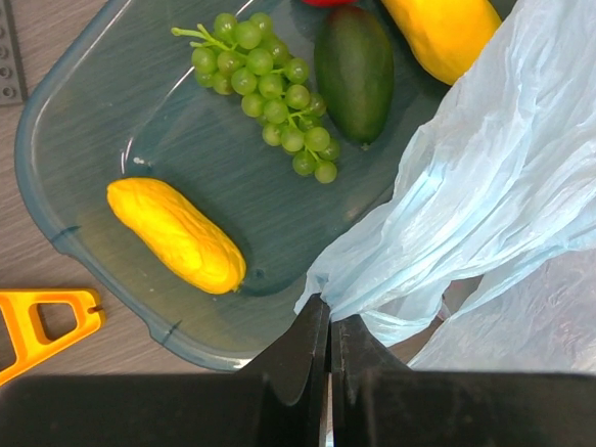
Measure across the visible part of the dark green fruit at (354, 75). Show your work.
Real size ≈ 5.7 cm
Opposite edges: (316, 75), (394, 75)
Apparent size = 394 - 316 = 78 px
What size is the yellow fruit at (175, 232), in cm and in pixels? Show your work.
Real size ≈ 12.0 cm
Opposite edges: (118, 181), (237, 287)
Apparent size = √((237 - 118)² + (287 - 181)²) = 159 px
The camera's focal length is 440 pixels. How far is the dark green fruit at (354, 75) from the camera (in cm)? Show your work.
Depth = focal length × real size / apparent size = 440 × 5.7 / 78 = 32.2 cm
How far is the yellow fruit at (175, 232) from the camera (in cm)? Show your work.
Depth = focal length × real size / apparent size = 440 × 12.0 / 159 = 33.2 cm
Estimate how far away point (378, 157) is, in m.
0.373
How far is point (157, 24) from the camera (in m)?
0.309
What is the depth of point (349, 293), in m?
0.133
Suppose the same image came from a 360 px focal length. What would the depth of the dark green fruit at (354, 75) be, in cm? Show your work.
Depth = focal length × real size / apparent size = 360 × 5.7 / 78 = 26.3 cm
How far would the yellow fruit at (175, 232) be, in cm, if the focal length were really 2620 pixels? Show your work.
Depth = focal length × real size / apparent size = 2620 × 12.0 / 159 = 197.7 cm
